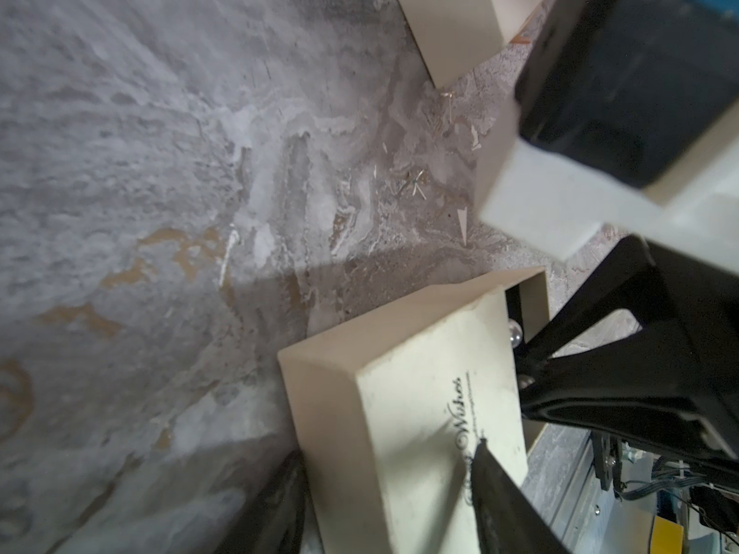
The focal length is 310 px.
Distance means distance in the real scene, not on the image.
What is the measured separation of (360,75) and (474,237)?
94 millimetres

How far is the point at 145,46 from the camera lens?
0.078m

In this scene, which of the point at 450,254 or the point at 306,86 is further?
the point at 450,254

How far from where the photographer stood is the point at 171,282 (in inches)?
3.09

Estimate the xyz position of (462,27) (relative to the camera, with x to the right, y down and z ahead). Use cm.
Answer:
(3.8, -9.6, 12.8)

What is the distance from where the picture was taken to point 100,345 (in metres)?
0.070

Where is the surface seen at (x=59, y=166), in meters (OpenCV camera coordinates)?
(-0.062, -0.021, 0.067)

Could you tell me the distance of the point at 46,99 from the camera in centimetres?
6.7

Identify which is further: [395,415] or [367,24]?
[367,24]

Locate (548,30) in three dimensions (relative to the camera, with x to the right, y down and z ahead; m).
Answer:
(0.037, -0.048, 0.064)

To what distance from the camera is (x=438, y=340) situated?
0.089m

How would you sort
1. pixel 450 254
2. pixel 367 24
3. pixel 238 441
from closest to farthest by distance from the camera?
pixel 238 441 < pixel 367 24 < pixel 450 254

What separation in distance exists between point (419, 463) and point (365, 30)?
0.470 ft

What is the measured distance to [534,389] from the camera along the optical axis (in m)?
0.132

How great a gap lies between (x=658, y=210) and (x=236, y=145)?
10.1cm

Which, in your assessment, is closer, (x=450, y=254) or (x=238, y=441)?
(x=238, y=441)

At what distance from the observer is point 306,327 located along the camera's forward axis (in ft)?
0.332

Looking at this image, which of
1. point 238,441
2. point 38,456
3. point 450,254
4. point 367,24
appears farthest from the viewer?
point 450,254

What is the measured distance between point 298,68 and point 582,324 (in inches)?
5.50

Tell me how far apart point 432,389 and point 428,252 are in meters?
0.071

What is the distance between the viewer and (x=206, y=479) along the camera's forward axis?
3.18 inches

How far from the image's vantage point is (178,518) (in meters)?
0.077
